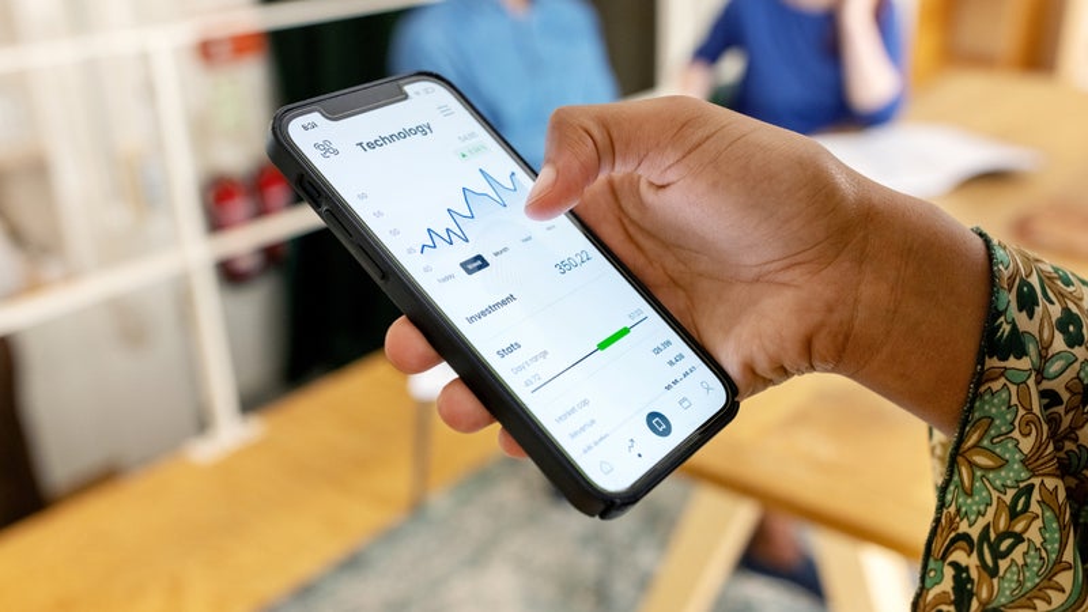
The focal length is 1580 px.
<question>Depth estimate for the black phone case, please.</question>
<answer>roughly 40.8 cm</answer>
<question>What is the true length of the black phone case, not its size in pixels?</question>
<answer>roughly 13.7 cm</answer>
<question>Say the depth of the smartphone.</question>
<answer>roughly 42.5 cm</answer>
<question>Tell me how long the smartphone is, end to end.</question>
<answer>roughly 13.6 cm</answer>
